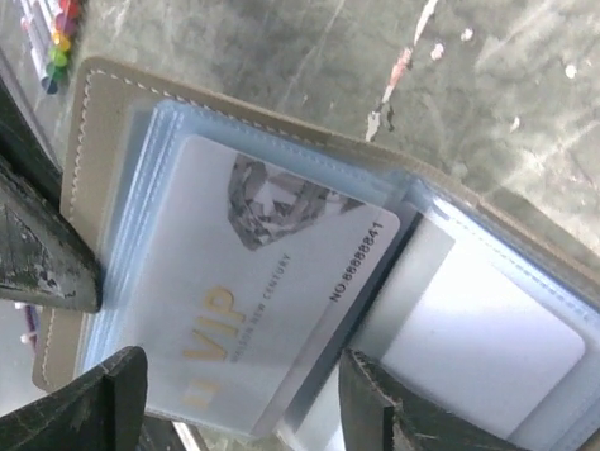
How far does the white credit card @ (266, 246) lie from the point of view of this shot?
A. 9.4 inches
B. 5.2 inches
B. 5.2 inches
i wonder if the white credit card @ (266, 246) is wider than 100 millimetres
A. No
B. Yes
A. No
